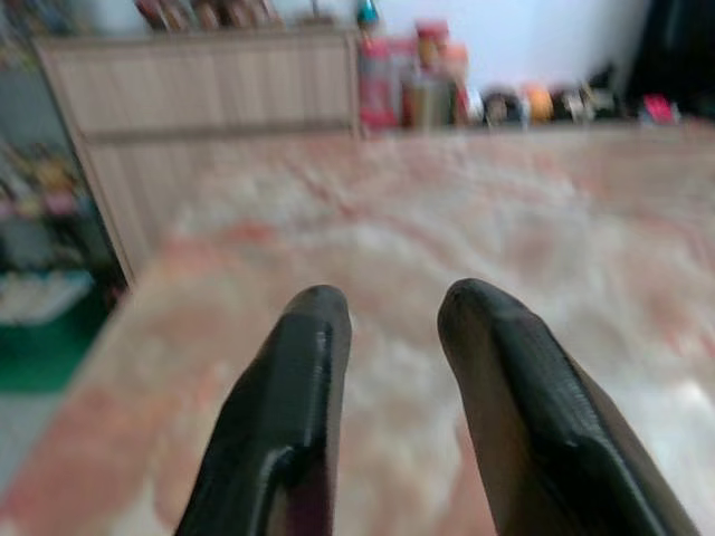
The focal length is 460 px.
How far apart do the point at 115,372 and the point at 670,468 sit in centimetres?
33.8

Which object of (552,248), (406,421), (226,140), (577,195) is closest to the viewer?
(406,421)

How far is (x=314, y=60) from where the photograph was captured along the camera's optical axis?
854 millimetres

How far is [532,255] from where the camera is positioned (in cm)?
42.6

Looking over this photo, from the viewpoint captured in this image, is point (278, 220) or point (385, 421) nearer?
point (385, 421)

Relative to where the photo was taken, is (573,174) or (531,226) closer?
(531,226)

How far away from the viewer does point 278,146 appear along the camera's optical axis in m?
0.756

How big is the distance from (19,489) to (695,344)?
16.72 inches

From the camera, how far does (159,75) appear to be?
0.854 m

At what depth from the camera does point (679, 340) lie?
318 mm

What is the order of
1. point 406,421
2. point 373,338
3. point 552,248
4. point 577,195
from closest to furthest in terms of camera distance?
1. point 406,421
2. point 373,338
3. point 552,248
4. point 577,195

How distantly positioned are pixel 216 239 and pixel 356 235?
147 millimetres

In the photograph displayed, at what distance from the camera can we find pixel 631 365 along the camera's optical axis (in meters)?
0.298

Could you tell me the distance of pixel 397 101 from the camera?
3.846 ft

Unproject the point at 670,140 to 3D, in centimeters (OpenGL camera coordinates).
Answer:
(57.2, 23.1, -81.8)

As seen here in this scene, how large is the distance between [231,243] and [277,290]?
10.8 centimetres

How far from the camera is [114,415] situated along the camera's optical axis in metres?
0.275

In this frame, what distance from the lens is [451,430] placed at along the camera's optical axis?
25.8 cm

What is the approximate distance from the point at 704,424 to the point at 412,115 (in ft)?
3.353

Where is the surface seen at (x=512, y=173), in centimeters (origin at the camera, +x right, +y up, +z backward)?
(21.3, 12.8, -62.3)

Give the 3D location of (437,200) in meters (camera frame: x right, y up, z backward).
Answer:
(0.095, 0.079, -0.546)

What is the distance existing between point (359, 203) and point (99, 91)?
2.123 feet

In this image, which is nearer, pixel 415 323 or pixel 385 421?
pixel 385 421
